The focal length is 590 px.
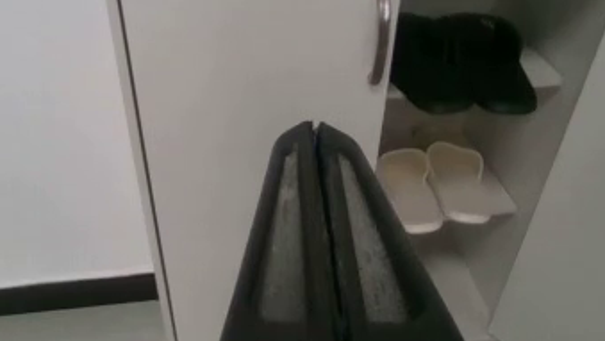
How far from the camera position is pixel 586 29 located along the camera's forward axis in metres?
0.684

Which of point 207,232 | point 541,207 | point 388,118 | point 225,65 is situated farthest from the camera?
point 388,118

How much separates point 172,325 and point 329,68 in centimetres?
40.2

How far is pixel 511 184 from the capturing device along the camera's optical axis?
881 millimetres

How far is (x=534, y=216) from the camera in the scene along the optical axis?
795 mm

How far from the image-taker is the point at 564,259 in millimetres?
797

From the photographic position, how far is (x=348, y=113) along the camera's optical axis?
603mm

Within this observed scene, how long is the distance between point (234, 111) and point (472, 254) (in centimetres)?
62.3

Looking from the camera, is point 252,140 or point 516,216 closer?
point 252,140

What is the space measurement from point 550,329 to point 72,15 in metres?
0.803

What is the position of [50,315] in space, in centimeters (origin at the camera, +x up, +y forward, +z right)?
(-27.7, 109.8, -48.3)

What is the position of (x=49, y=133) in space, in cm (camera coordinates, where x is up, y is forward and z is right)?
(5.7, 87.1, -38.6)

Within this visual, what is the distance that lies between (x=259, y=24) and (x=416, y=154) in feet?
1.451

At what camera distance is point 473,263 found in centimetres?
103.0

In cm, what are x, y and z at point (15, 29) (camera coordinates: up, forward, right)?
(19.0, 76.4, -38.6)

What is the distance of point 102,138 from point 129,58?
0.432 m

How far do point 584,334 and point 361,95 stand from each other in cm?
50.4

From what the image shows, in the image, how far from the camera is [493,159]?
0.933m

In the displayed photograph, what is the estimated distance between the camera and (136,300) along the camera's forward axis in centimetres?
112.6

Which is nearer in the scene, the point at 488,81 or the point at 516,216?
the point at 488,81

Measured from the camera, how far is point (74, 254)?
1.038m

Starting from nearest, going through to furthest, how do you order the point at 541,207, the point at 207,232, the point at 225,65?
the point at 225,65 → the point at 207,232 → the point at 541,207

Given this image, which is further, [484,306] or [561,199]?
[484,306]
